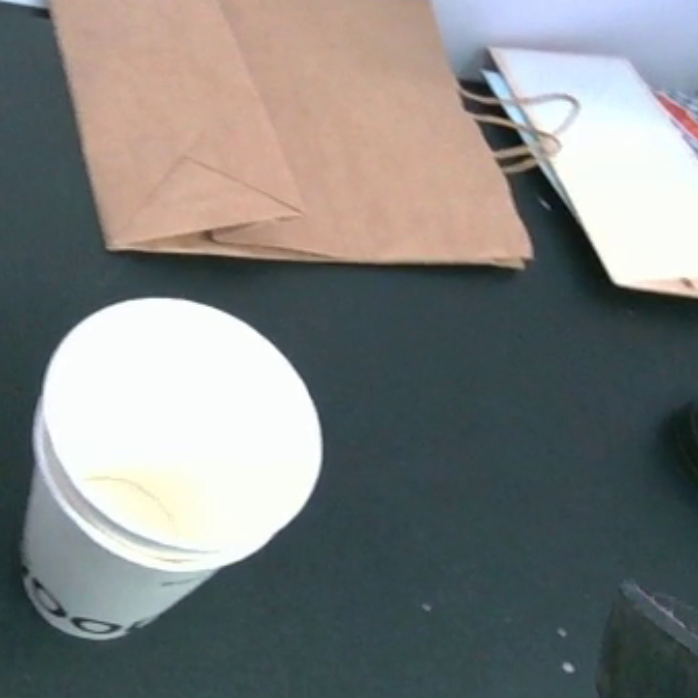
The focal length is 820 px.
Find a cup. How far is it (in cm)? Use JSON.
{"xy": [177, 433], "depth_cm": 28.8}
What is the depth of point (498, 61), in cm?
72.9
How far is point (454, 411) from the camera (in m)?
0.476
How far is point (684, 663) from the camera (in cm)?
7.8
